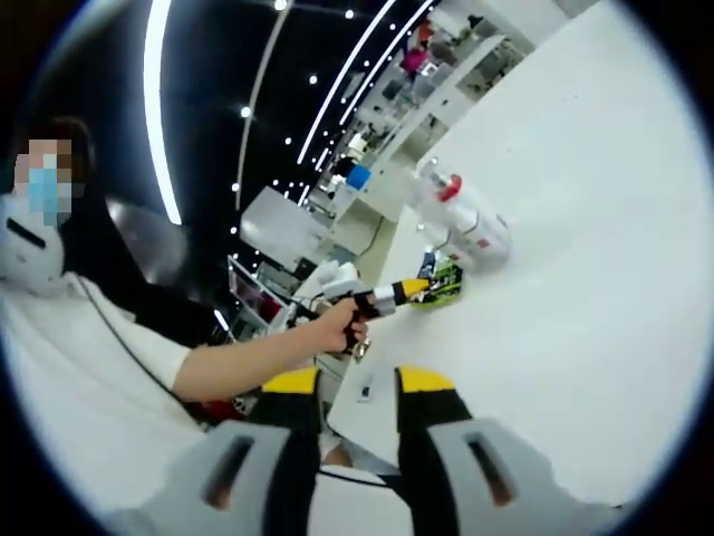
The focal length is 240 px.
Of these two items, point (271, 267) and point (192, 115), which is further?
point (271, 267)

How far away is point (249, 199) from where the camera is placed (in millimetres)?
4620

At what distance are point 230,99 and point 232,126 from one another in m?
0.498

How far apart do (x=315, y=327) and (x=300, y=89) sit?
14.994 ft

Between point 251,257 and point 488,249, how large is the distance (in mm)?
5590

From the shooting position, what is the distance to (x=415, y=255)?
577 millimetres

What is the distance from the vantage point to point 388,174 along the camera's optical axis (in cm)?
269.8

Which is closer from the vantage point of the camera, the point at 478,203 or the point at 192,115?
the point at 478,203

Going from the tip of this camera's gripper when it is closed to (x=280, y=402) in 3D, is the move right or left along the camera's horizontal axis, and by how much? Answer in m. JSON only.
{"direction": "left", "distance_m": 0.042}

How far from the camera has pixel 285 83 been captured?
2.801 m

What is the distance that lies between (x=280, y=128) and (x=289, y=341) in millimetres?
4676

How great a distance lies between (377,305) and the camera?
0.399 metres

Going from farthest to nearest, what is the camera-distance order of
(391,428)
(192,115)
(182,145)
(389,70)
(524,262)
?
1. (389,70)
2. (182,145)
3. (192,115)
4. (391,428)
5. (524,262)

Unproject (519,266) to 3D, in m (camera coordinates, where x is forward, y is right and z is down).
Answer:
(0.261, 0.216, 0.002)

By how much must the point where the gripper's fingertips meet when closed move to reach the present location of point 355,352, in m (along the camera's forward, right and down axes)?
(0.446, -0.020, 0.169)

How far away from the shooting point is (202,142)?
2.195m

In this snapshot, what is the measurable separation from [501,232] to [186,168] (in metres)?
3.342

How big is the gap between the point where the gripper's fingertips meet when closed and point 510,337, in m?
0.193

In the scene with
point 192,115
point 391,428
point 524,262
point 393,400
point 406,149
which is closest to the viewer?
point 524,262

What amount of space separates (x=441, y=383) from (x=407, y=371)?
18 mm

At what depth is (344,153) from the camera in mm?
5390

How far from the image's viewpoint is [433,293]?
1.336ft

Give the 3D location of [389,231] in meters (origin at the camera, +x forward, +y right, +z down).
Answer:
(3.553, 0.477, -0.515)

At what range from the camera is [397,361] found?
40.1 centimetres

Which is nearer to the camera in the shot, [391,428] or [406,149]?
[391,428]

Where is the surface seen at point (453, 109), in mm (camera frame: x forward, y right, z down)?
(1725, 897, -1471)

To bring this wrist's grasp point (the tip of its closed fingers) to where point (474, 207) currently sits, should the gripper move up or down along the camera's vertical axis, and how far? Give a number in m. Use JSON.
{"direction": "up", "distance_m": 0.131}
